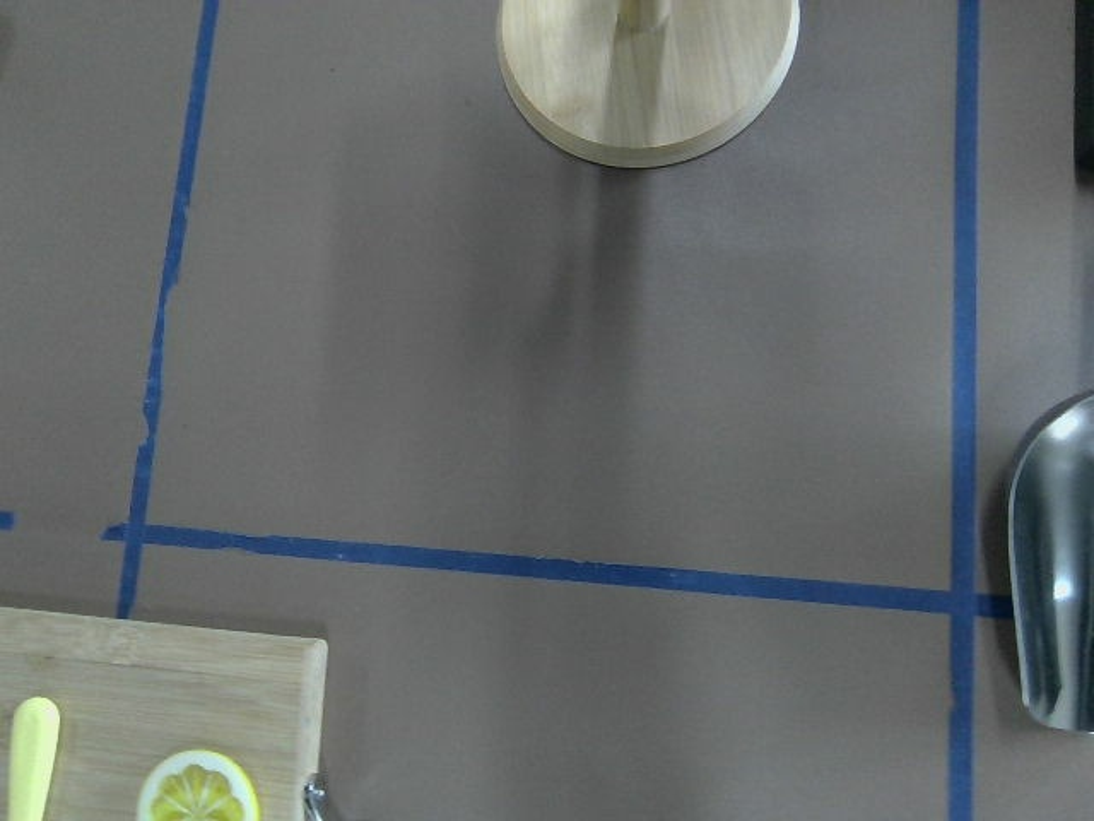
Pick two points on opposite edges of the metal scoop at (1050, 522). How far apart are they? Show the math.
Real size ≈ 13.2 cm
Opposite edges: (1050, 411), (1050, 727)
Size in pixels = 727 − 411 = 316 px
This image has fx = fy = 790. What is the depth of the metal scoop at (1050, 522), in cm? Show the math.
Distance from the camera = focal length × real size ÷ size in pixels = 790 × 13.2 ÷ 316 = 33.0 cm
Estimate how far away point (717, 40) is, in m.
0.390
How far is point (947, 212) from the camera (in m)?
0.373
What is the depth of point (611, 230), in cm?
39.5
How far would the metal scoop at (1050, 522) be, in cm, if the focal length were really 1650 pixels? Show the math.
Distance from the camera = focal length × real size ÷ size in pixels = 1650 × 13.2 ÷ 316 = 68.9 cm
